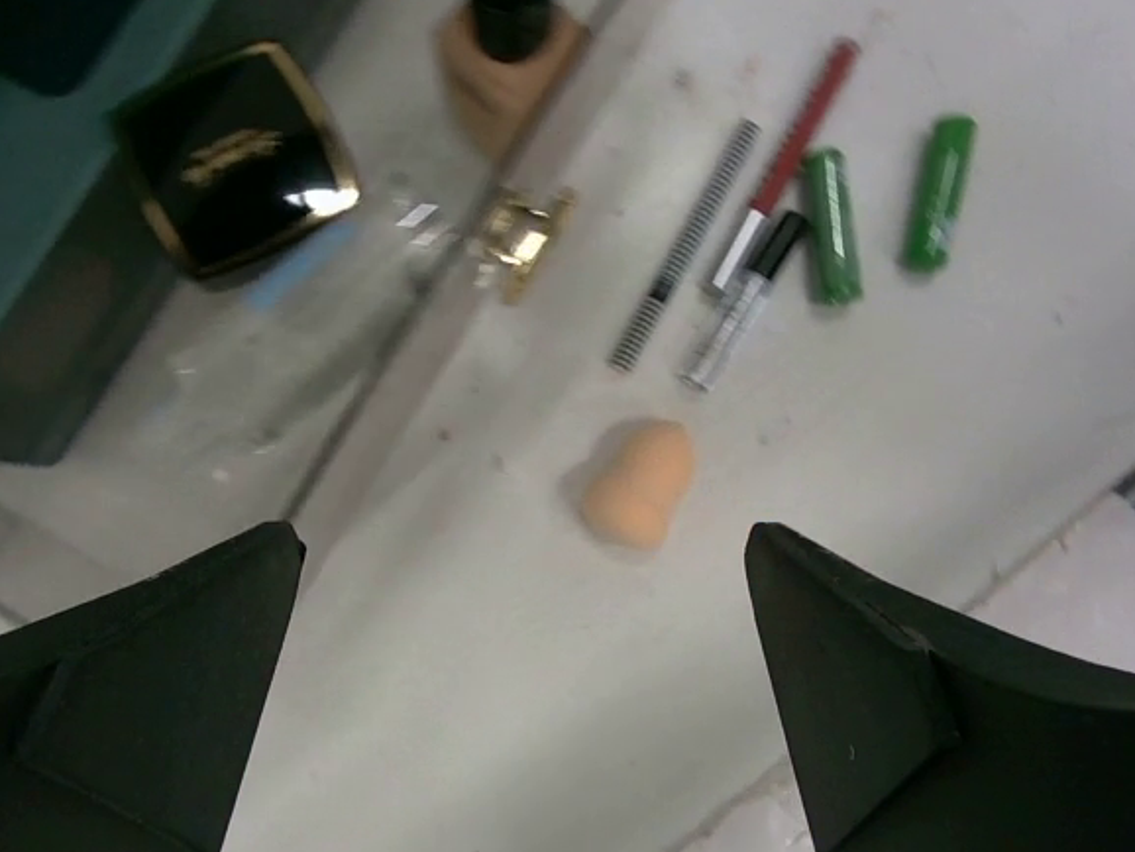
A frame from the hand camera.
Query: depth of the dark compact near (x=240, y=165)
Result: Looking through the camera, the dark compact near (x=240, y=165) is about 24.3 cm away.
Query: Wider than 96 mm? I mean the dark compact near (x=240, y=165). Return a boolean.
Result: false
